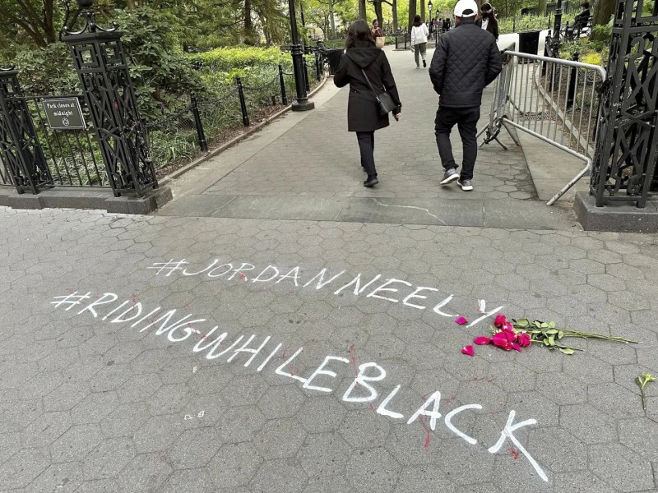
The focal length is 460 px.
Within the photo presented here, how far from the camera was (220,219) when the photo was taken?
17.9 feet

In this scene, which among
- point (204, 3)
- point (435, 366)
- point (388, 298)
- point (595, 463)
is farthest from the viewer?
point (204, 3)

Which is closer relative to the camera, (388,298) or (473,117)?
(388,298)

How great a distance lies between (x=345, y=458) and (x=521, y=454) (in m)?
0.87

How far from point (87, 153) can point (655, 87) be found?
8888 mm

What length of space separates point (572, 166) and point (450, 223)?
2.42 m

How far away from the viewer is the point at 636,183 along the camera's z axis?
418 cm

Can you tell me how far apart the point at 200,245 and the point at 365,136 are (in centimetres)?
243

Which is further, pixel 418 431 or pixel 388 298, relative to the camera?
pixel 388 298

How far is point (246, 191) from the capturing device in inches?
247

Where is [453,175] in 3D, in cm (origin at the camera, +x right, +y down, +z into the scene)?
(152, -87, 563)

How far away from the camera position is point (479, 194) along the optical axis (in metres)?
5.49

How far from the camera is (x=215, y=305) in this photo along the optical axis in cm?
376

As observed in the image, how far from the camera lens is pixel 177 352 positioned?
128 inches

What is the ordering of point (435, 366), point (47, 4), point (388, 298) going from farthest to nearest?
point (47, 4) → point (388, 298) → point (435, 366)

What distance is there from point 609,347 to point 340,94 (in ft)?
40.9

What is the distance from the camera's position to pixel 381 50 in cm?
546

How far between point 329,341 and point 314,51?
1822cm

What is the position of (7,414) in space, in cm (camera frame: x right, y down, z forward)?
(-196, 103, 283)

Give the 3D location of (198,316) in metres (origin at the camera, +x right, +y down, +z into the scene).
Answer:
(-1.02, 0.55, 3.63)

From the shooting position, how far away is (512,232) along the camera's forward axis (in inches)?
178

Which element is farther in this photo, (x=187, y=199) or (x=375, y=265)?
(x=187, y=199)

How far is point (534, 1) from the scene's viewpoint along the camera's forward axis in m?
53.6
